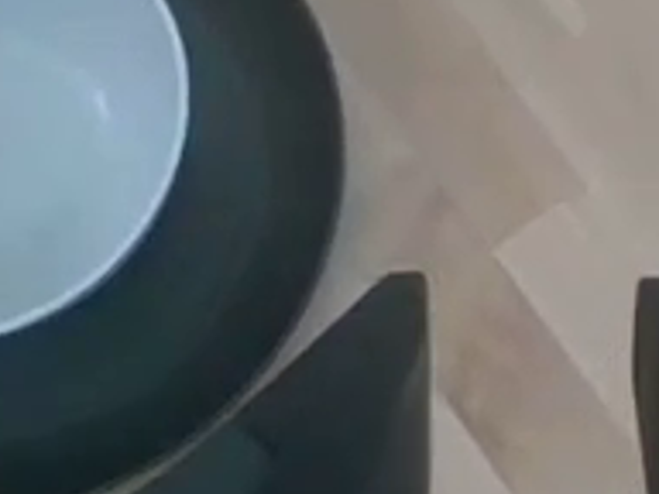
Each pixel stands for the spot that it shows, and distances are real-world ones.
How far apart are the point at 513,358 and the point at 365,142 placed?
0.101 m

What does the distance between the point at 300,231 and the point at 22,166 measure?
0.339 feet

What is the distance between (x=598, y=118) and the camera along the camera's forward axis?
1.446ft

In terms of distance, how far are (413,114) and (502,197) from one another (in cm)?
4.8

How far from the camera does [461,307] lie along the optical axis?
0.423 m

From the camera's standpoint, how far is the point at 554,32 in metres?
0.449

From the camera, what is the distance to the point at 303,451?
7.1 cm

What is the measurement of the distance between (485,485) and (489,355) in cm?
4.7

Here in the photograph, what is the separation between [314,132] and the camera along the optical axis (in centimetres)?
40.6

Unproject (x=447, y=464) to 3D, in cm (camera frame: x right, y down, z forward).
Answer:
(4.4, 7.8, 40.9)

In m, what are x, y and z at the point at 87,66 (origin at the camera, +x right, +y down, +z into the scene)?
(-0.087, -0.066, 0.412)

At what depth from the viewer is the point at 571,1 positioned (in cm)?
45.2

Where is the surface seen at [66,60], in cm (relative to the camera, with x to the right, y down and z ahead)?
(-9.5, -6.9, 41.4)

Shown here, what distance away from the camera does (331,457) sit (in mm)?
70

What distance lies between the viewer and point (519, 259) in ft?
1.401

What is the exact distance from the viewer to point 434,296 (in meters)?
0.424

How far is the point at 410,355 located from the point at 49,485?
12.46 inches

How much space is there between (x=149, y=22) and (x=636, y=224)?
201 mm
